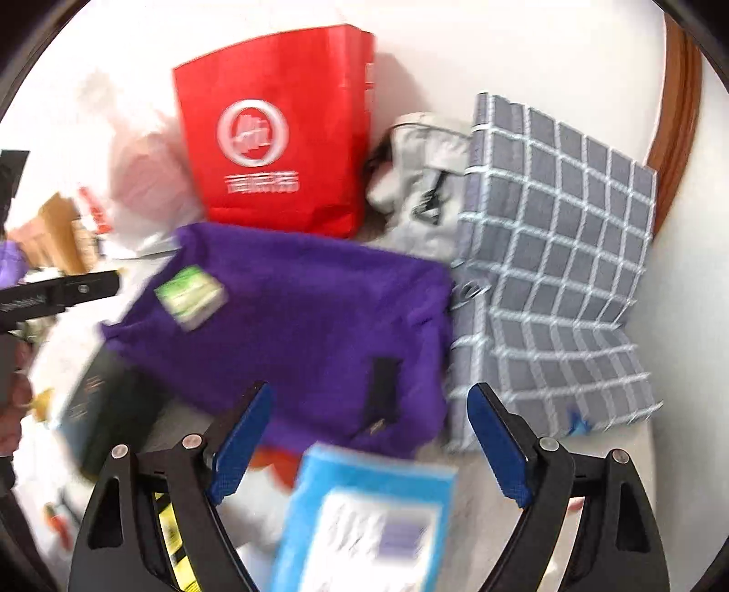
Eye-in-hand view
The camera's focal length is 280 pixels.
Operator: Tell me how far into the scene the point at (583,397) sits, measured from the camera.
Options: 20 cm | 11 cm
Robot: 20 cm
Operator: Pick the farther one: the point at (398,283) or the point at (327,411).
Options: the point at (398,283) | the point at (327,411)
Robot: the point at (398,283)
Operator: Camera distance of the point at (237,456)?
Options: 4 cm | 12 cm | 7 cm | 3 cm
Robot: 7 cm
